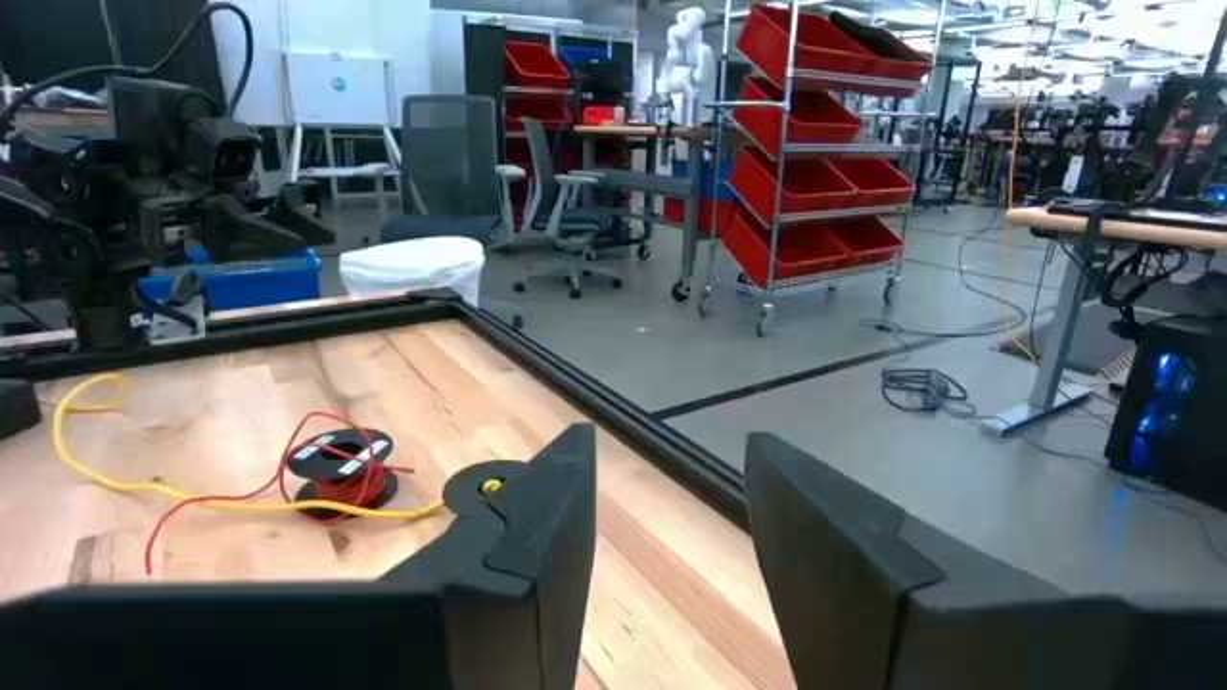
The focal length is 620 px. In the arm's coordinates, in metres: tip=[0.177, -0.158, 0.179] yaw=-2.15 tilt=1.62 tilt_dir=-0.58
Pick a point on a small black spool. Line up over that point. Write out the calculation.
Small black spool: pixel (326, 468)
Going straight down, the gripper lands: below the picture
Offset right in the picture ~ -0.195 m
Offset up in the picture ~ 0.258 m
Picture right, in the arm's axes = (cos(yaw), sin(yaw)) = (cos(-2.15), sin(-2.15)) = (-0.547, -0.837)
Picture up, in the arm's axes = (-sin(yaw), cos(yaw)) = (0.837, -0.547)
Move = offset right * picture right + offset up * picture up = -0.195 * (-0.547, -0.837) + 0.258 * (0.837, -0.547) = (0.323, 0.022) m
Target = tip + move = (0.177, -0.158) + (0.323, 0.022) = (0.500, -0.136) m
Distance to move = sqrt(0.323**2 + 0.022**2) = 0.324 m
Already lined up (within 0.02 m)? 0.324 >= 0.02, so no
